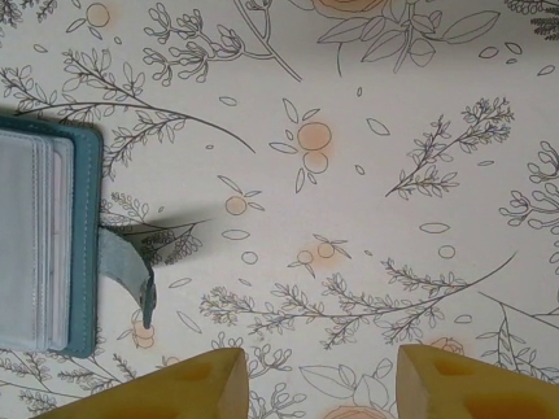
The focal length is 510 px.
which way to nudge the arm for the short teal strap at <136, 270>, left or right left
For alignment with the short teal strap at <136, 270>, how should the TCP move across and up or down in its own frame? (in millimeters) left: 72 mm / down: 47 mm
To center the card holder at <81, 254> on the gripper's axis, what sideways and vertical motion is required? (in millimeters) left: 99 mm / down: 47 mm
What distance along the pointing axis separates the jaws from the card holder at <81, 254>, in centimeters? ~10.8 cm
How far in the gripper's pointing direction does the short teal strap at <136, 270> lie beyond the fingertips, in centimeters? ~9.7 cm
